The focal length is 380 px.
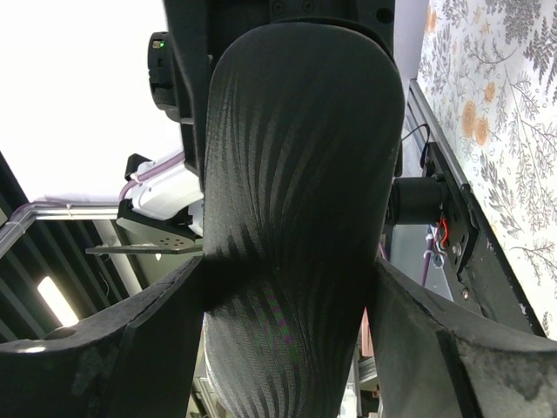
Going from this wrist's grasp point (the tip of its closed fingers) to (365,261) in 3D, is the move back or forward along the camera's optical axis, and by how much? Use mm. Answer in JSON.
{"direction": "back", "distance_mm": 23}

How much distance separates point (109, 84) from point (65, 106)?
0.125m

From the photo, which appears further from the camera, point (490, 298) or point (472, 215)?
point (472, 215)

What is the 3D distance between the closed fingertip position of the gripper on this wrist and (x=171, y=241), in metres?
0.411

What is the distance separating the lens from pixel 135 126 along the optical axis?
2.721 ft

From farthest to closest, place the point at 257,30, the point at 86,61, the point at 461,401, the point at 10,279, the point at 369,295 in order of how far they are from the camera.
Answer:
1. the point at 10,279
2. the point at 86,61
3. the point at 369,295
4. the point at 257,30
5. the point at 461,401

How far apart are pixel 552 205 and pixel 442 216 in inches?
8.12

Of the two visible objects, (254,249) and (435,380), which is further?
(254,249)

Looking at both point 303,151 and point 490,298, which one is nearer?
point 303,151

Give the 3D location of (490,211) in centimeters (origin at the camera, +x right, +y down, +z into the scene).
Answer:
(20.7, 0.2, 35.9)

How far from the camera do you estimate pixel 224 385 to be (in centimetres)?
14.1

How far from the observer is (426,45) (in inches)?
23.17

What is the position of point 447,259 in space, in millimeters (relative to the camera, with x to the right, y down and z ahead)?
(214, 63, 467)

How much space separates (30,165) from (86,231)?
2.892 meters

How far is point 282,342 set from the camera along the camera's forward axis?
13.0cm

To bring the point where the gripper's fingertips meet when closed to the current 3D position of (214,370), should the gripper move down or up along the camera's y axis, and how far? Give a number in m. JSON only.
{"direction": "down", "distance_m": 0.041}

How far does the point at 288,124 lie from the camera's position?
0.370ft

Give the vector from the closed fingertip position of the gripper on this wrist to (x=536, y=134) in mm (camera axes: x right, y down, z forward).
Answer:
(194, -77, 132)

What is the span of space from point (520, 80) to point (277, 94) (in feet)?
0.941

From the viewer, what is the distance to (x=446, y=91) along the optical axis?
1.611 feet

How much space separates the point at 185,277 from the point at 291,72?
2.70 inches

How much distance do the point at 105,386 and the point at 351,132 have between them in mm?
88

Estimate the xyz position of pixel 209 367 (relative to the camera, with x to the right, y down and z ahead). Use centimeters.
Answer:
(-2.7, 6.1, 14.4)

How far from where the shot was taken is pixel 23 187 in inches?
39.05

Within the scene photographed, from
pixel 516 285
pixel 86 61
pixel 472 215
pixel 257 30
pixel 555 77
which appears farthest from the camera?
pixel 86 61

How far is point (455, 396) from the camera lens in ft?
0.212

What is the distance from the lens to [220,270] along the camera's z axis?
0.432 ft
